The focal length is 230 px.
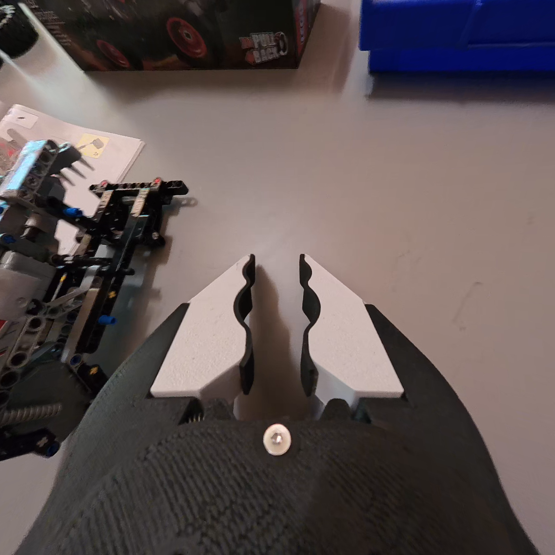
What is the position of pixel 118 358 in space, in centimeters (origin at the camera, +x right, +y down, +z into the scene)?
(-10.9, 5.6, 16.0)

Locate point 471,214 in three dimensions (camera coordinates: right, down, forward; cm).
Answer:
(12.0, -3.9, 14.5)

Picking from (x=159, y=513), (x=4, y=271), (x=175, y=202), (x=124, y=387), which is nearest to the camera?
(x=159, y=513)

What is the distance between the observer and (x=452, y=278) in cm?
13.6

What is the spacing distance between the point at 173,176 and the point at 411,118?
193mm

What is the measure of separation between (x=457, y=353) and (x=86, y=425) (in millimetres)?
158

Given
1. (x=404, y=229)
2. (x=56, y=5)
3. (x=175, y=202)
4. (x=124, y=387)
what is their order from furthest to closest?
1. (x=56, y=5)
2. (x=175, y=202)
3. (x=404, y=229)
4. (x=124, y=387)

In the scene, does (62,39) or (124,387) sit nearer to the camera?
(124,387)

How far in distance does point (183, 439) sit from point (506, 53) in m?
0.267

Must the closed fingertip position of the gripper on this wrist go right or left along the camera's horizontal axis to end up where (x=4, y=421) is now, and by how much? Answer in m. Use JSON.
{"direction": "left", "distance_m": 0.120}

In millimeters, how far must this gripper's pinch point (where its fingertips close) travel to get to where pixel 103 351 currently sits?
140

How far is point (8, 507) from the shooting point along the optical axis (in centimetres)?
14.4

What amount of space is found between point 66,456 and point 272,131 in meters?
0.272

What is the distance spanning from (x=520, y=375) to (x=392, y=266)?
80mm

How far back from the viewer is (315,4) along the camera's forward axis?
217mm

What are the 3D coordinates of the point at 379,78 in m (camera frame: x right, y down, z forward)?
(0.083, -0.161, 0.189)

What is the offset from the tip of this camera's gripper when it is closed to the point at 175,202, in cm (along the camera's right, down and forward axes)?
(-8.4, -4.7, 3.9)

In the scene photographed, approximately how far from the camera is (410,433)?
2.14 inches

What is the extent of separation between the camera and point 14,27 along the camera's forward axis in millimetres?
296

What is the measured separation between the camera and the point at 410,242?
0.481 ft

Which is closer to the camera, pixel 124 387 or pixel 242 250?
pixel 124 387

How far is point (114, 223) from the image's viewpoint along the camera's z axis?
0.585ft

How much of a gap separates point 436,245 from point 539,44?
133mm

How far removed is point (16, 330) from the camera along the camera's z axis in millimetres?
108

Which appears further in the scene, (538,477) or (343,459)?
(538,477)

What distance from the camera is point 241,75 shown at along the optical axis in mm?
221

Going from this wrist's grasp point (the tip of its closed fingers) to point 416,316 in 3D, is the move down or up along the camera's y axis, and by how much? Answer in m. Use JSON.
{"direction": "down", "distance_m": 0.037}
